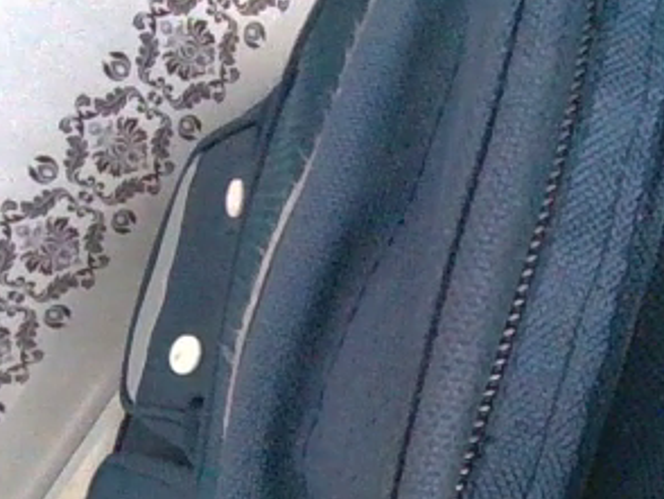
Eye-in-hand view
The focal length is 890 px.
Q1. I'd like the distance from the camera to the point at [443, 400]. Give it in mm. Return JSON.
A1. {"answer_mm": 84}

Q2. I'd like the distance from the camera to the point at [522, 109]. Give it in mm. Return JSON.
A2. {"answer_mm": 91}

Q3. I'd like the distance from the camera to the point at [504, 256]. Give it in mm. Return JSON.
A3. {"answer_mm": 88}

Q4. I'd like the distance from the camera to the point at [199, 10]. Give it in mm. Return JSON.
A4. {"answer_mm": 453}

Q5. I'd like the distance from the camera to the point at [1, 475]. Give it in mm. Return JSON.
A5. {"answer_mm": 480}

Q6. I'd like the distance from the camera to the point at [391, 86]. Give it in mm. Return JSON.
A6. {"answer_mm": 119}

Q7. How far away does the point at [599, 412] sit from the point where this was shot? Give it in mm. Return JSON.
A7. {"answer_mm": 95}

